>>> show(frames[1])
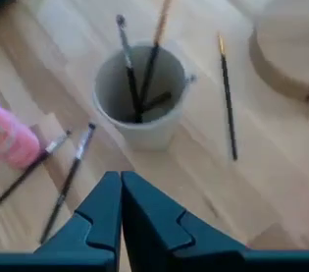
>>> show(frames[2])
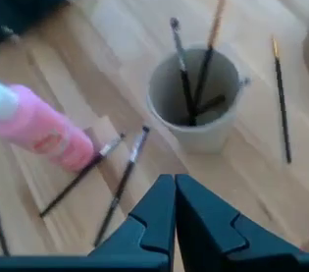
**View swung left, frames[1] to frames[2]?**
Yes.

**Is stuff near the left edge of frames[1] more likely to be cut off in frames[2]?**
No.

